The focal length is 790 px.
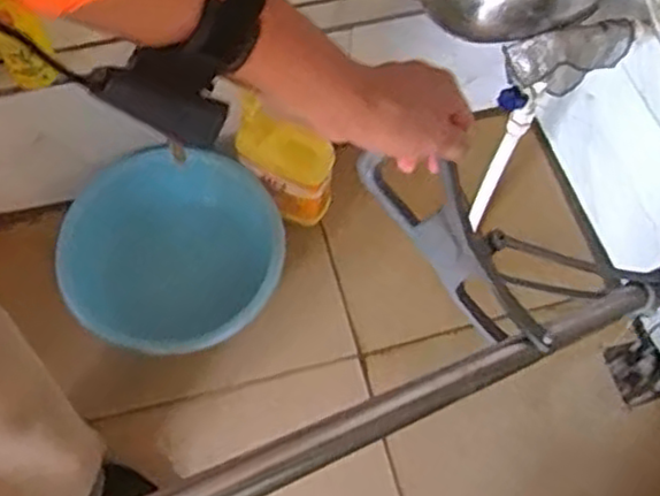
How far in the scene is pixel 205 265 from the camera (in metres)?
1.19

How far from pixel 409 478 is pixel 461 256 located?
0.68m

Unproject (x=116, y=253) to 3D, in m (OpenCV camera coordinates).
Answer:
(-0.322, 0.006, 1.202)

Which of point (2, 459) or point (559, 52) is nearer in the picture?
point (2, 459)

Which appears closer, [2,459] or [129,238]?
[2,459]

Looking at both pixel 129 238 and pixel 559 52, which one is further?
pixel 129 238

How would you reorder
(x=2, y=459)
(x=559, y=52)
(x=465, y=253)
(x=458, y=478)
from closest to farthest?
(x=465, y=253) < (x=2, y=459) < (x=559, y=52) < (x=458, y=478)

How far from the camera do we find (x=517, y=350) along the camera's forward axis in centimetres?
53.9

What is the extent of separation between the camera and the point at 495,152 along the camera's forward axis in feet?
3.69

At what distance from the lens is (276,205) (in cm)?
121.8

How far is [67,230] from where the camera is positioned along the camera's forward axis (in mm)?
1218

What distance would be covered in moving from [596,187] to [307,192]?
0.47m

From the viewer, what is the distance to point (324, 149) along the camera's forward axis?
3.674 feet

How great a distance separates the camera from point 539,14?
941 millimetres

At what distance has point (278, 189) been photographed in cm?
123.5

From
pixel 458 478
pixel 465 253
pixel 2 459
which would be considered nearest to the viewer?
pixel 465 253

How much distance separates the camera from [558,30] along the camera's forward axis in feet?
3.13

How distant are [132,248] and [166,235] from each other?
54mm

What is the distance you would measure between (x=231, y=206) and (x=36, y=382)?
589mm

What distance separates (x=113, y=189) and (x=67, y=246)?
0.13m

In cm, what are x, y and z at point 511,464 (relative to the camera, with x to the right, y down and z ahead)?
(25.4, 29.9, 113.5)

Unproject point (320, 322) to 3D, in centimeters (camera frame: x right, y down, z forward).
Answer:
(-1.5, 11.3, 123.8)

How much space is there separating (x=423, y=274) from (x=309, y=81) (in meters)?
1.01
